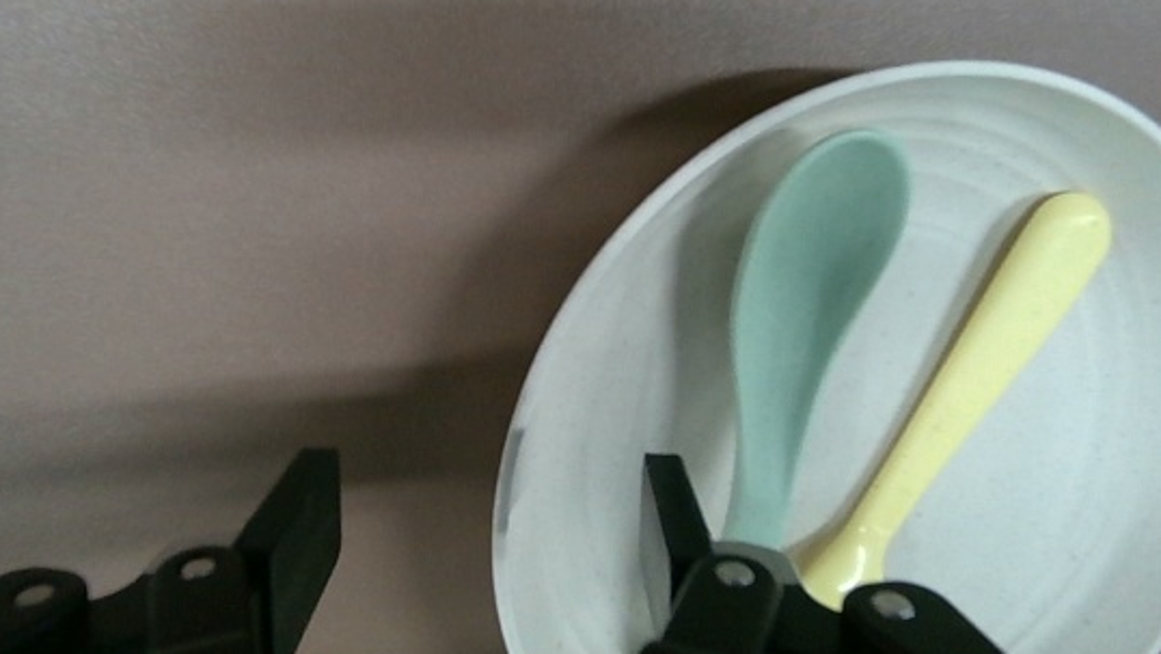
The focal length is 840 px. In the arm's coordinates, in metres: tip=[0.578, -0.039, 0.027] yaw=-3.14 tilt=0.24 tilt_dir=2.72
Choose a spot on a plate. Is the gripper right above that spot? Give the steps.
Plate: at (1069, 527)
Going straight down, the gripper lands at: (468, 451)
Error right in the picture ≈ 0.170 m
Error up in the picture ≈ -0.044 m
Picture right, in the arm's axes = (cos(yaw), sin(yaw)) = (cos(-3.14), sin(-3.14)) = (-1.000, -0.002)
Picture up, in the arm's axes = (-sin(yaw), cos(yaw)) = (0.002, -1.000)
Move = error right × picture right + error up × picture up = 0.170 × (-1.000, -0.002) + (-0.044) × (0.002, -1.000) = (-0.170, 0.044) m
New position = tip + move = (0.578, -0.039) + (-0.170, 0.044) = (0.408, 0.005) m
Distance to move = √((-0.170)² + 0.044²) = 0.176 m
Lined up (within 0.02 m)? 0.176 ≥ 0.02, so no
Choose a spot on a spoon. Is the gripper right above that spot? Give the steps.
Spoon: at (825, 232)
Going straight down, the gripper lands at: (468, 451)
Error right in the picture ≈ 0.076 m
Error up in the picture ≈ 0.053 m
Picture right, in the arm's axes = (cos(yaw), sin(yaw)) = (cos(-3.14), sin(-3.14)) = (-1.000, -0.002)
Picture up, in the arm's axes = (-sin(yaw), cos(yaw)) = (0.002, -1.000)
Move = error right × picture right + error up × picture up = 0.076 × (-1.000, -0.002) + 0.053 × (0.002, -1.000) = (-0.076, -0.053) m
New position = tip + move = (0.578, -0.039) + (-0.076, -0.053) = (0.502, -0.092) m
Distance to move = √((-0.076)² + (-0.053)²) = 0.093 m
Lined up (within 0.02 m)? 0.093 ≥ 0.02, so no
